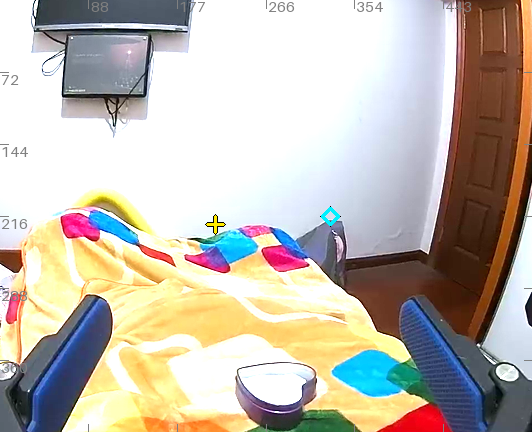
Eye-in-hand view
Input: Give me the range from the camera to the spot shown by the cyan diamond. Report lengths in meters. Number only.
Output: 1.99
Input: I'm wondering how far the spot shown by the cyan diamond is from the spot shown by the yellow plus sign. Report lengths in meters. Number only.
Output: 0.68
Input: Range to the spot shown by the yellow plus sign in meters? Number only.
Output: 1.76
